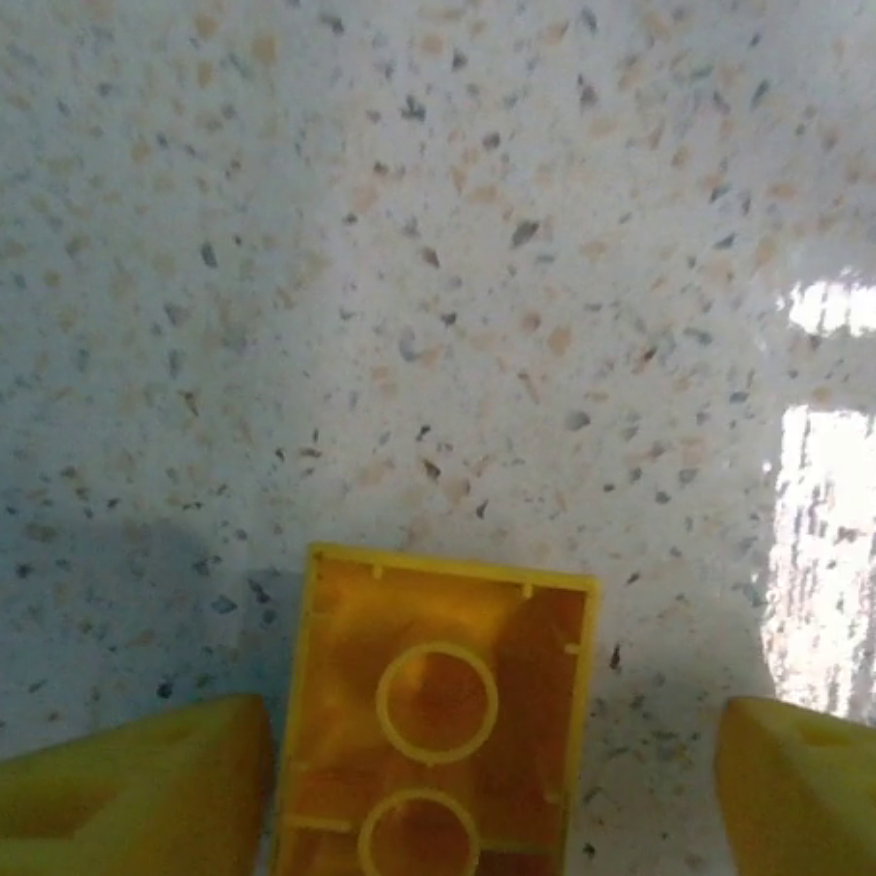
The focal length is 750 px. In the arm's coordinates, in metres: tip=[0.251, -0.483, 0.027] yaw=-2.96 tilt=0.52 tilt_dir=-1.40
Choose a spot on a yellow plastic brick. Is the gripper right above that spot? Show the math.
Yellow plastic brick: pixel (435, 763)
Going straight down, the gripper lands at: (490, 737)
Error right in the picture ≈ -0.006 m
Error up in the picture ≈ 0.000 m
Picture right, in the arm's axes = (cos(yaw), sin(yaw)) = (cos(-2.96), sin(-2.96)) = (-0.984, -0.181)
Picture up, in the arm's axes = (-sin(yaw), cos(yaw)) = (0.181, -0.984)
Move = error right * picture right + error up * picture up = -0.006 * (-0.984, -0.181) + 0.000 * (0.181, -0.984) = (0.006, 0.001) m
Goal = tip + move = (0.251, -0.483) + (0.006, 0.001) = (0.257, -0.482) m
Distance to move = sqrt(0.006^2 + 0.001^2) = 0.006 m
Lined up (within 0.02 m)? 0.006 < 0.02, so yes
